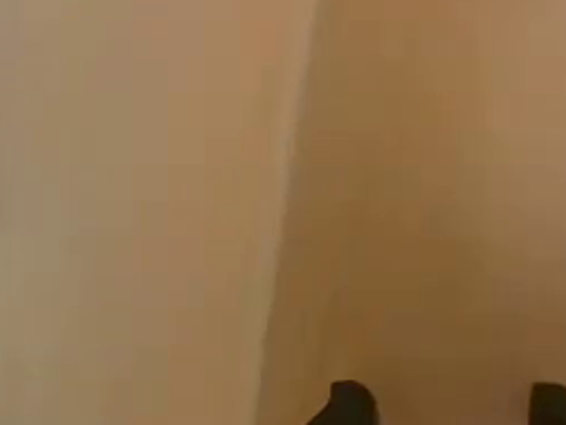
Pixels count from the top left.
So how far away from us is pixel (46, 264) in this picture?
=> 12.2 centimetres
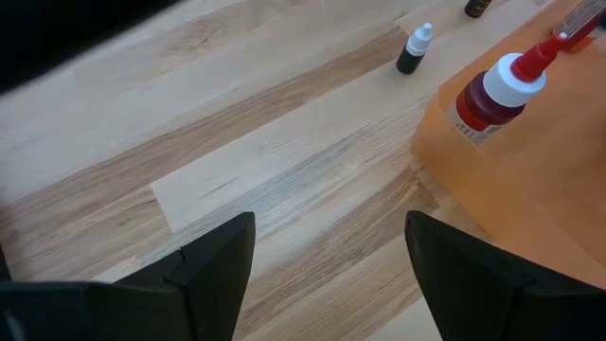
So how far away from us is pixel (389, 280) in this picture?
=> 22.1 centimetres
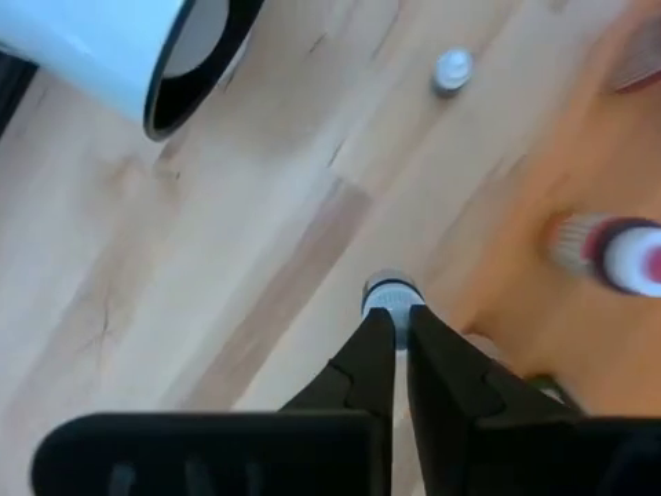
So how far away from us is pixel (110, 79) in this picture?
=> 15.7 centimetres
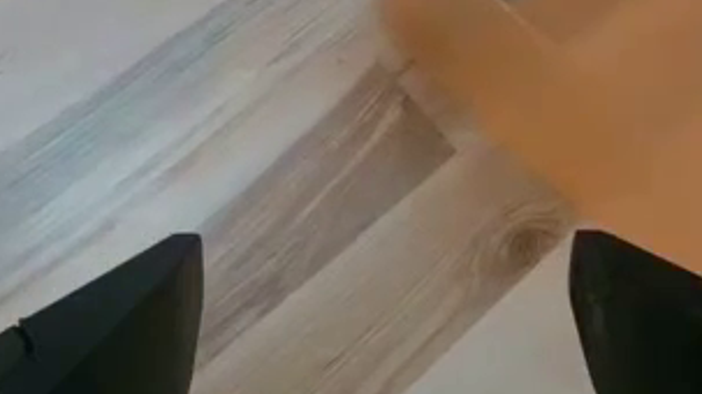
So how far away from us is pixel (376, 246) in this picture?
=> 23.8 centimetres
